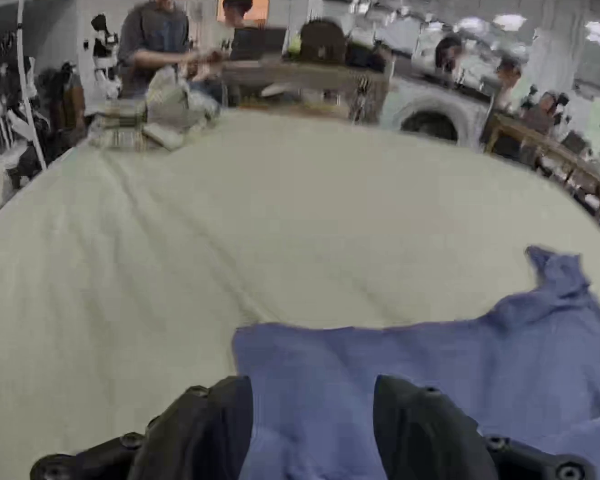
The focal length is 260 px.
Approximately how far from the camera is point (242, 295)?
200 millimetres

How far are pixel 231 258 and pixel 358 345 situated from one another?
0.13m

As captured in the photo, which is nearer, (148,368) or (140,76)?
(148,368)

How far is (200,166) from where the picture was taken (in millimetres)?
336

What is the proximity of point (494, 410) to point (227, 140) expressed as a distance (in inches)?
18.82

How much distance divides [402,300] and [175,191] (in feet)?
0.92

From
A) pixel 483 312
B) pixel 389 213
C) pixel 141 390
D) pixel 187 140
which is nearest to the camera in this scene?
pixel 141 390

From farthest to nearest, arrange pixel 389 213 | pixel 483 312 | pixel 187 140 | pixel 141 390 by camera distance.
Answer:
pixel 187 140 → pixel 389 213 → pixel 483 312 → pixel 141 390

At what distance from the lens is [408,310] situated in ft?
0.64

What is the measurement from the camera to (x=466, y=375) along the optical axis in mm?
153

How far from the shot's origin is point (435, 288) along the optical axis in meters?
0.21

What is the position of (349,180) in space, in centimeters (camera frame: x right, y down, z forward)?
(6.2, -7.6, 32.2)

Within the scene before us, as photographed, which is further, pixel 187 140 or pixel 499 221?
pixel 187 140

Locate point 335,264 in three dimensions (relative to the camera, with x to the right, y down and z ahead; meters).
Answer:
(0.032, 0.022, 0.226)

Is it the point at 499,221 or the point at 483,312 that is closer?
the point at 483,312

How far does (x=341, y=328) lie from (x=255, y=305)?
0.224ft

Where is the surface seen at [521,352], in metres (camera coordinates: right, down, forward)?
(0.201, 0.097, 0.161)

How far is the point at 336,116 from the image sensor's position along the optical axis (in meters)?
0.50

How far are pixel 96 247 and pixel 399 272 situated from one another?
1.043 ft

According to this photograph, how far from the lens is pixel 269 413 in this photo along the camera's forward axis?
139 mm

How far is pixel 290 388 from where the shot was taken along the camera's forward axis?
14.9 centimetres

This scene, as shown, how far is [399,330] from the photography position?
0.18 m

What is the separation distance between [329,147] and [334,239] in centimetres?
20.1
